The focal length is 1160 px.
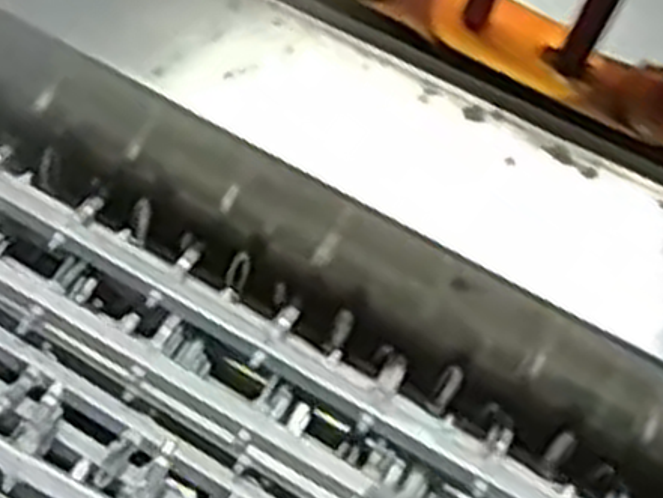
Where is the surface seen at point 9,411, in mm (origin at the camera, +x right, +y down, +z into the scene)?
(-170, 86, 611)

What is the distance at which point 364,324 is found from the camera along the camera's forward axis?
0.667 m

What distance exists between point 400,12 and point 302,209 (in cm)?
14.4

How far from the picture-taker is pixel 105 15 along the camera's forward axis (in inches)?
44.41

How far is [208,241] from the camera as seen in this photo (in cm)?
65.9

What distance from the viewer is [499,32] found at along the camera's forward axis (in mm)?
592

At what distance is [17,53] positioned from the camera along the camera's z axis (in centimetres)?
69.7

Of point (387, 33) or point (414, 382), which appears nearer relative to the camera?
point (387, 33)

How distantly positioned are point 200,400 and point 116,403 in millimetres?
50

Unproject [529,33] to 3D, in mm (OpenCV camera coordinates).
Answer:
(101, -110, 594)

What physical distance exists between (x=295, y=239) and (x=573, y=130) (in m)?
0.177

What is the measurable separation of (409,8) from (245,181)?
15.4cm

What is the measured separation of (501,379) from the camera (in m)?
0.662

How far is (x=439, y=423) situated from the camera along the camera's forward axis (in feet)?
2.108

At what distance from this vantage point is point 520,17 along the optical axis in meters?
0.595

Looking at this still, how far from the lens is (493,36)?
592 millimetres

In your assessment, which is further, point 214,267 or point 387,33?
point 214,267

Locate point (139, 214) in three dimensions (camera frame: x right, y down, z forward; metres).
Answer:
(-0.111, -0.020, 0.662)

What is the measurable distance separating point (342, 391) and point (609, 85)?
0.684 ft

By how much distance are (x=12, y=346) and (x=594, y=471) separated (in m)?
0.324
